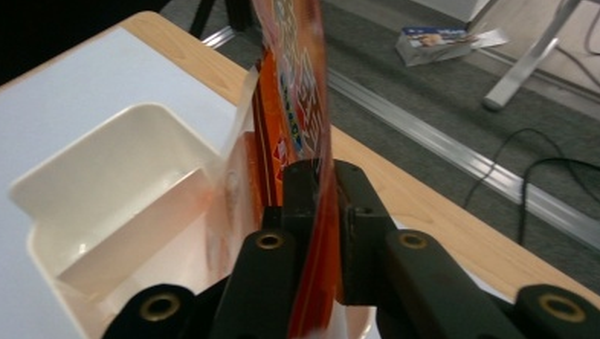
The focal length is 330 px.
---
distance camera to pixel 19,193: 0.225 m.
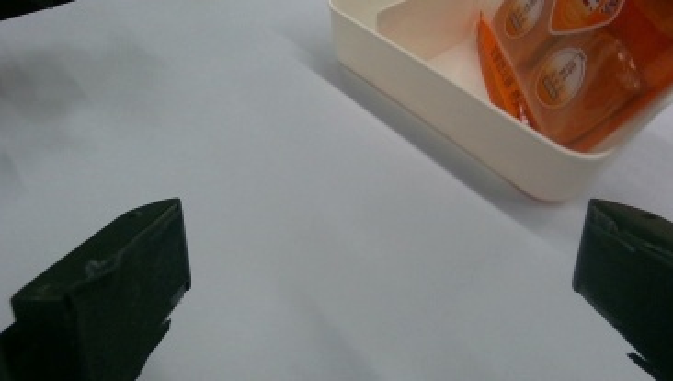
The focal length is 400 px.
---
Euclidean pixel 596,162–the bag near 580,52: 0.072 m.
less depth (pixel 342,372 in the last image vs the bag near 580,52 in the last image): Pixel 342,372 in the last image.
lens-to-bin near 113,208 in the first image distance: 0.294 m.
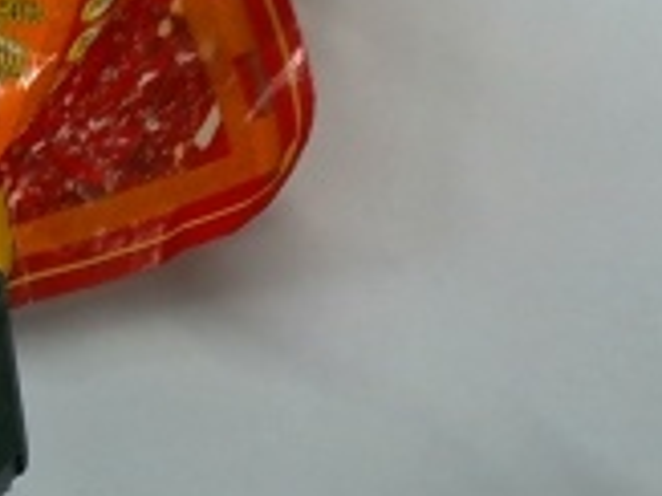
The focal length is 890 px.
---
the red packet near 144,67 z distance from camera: 0.142 m.
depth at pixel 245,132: 0.140 m.
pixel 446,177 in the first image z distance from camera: 1.074 m.
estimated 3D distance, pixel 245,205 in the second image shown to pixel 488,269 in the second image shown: 0.149 m.
